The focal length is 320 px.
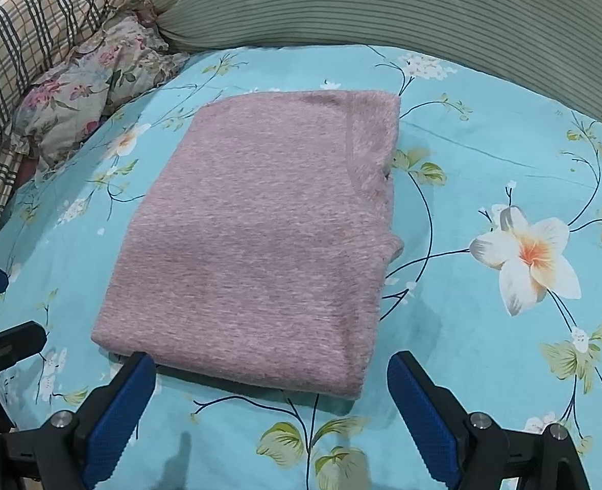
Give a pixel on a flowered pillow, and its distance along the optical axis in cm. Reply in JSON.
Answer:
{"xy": [95, 85], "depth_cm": 48.1}

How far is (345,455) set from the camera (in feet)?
0.54

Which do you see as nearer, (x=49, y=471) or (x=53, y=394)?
(x=49, y=471)

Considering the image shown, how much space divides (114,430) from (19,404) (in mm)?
300

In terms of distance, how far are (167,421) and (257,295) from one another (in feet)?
0.40

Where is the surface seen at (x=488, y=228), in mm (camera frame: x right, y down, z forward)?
(168, -17, 244)

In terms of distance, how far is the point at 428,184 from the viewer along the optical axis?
285 millimetres

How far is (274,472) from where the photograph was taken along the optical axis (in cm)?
16.4

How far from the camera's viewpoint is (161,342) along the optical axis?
20.1 cm

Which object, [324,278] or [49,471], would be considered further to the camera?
[324,278]

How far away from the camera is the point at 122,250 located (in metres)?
0.25

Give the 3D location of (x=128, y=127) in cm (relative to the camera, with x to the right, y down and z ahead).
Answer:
(-30.8, -22.4, 48.4)

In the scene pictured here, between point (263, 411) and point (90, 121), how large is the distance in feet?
2.09

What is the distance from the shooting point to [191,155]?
11.84 inches

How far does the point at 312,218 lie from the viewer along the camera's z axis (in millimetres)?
225

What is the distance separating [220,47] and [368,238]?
567mm

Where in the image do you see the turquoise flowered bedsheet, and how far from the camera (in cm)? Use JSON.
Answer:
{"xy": [504, 146], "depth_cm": 28.2}

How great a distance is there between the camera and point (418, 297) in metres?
0.23

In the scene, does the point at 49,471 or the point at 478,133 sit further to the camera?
the point at 478,133

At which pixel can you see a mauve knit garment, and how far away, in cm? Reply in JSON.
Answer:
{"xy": [259, 243], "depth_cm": 22.5}
